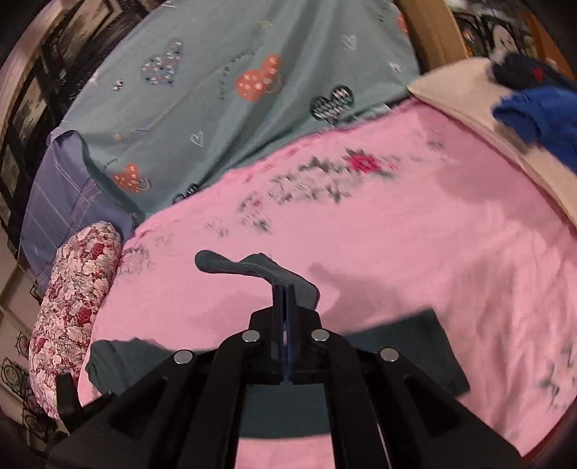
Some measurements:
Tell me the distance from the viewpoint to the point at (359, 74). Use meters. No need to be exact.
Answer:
It's about 0.52 m away.
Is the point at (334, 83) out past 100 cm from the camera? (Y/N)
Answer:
N.
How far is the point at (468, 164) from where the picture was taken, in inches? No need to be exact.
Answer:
Roughly 12 in.
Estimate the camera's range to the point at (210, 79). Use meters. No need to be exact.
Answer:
Approximately 0.51 m.
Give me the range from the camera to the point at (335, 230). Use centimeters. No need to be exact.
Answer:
It's about 34 cm away.
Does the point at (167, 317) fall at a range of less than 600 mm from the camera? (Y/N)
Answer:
Y.
